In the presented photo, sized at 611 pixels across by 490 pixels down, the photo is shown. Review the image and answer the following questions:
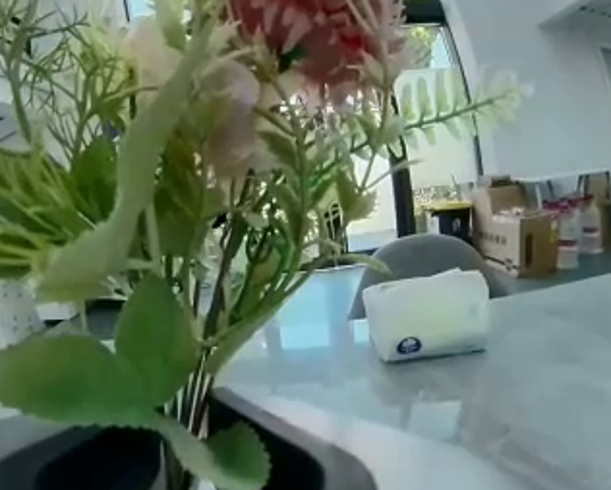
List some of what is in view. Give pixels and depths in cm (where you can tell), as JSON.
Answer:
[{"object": "tissue box", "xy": [428, 314], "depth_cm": 36.3}, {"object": "flowers", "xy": [205, 148]}]

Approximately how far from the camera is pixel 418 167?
3.271 metres

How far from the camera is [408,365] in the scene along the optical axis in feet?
1.215

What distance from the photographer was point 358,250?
3.345 metres

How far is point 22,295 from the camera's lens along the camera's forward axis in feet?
7.920

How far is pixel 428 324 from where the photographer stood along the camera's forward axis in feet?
1.172

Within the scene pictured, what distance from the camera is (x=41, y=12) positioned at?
2011 mm

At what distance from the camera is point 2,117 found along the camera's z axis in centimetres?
209.1
